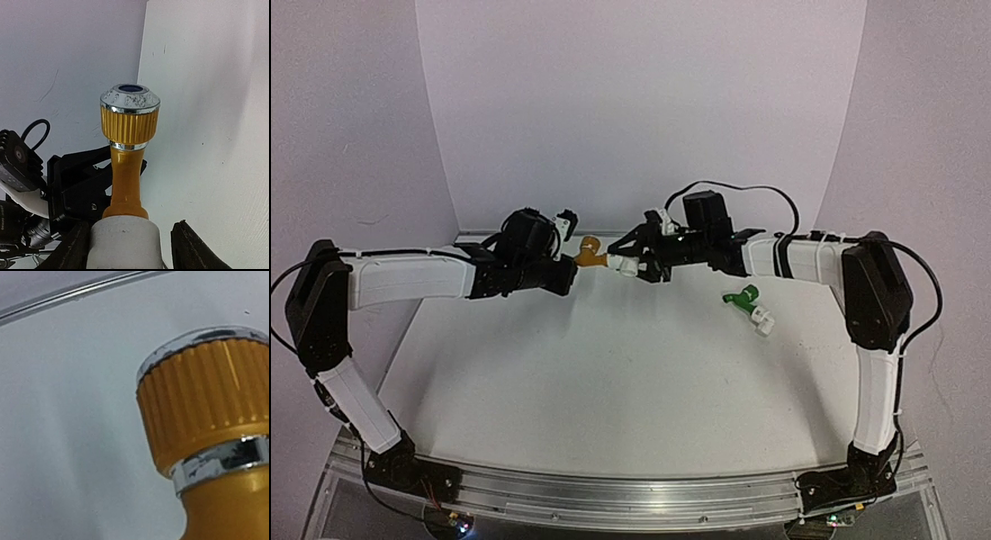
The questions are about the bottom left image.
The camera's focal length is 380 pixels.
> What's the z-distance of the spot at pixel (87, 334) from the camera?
Around 38.6 cm.
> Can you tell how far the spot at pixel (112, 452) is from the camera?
Around 30.6 cm.
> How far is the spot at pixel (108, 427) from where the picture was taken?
Around 32.0 cm.
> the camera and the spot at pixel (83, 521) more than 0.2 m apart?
Yep.
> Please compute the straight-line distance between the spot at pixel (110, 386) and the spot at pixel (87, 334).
Around 7.5 cm.
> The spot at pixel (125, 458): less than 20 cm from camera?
Nope.
